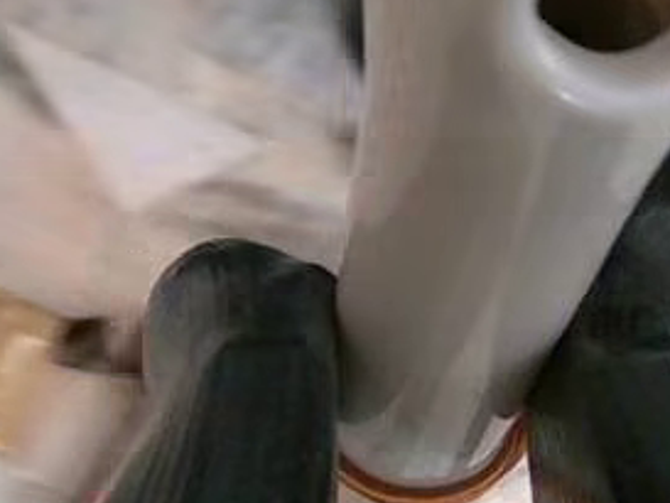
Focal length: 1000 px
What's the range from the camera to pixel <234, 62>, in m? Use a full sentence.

The distance between the lens and pixel <234, 62> is 1.218m.

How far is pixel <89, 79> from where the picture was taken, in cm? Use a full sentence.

Along the camera's viewing axis, pixel <89, 79> is 109.1cm out.

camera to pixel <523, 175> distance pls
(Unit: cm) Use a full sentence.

Pixel <523, 175> is at a depth of 6.8cm.

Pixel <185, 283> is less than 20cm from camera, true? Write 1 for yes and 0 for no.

1

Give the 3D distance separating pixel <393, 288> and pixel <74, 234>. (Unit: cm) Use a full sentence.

Going straight from pixel <393, 288> to pixel <74, 234> covers 93.5cm.

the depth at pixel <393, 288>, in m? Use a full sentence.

The camera is separated from pixel <393, 288> by 0.083m.

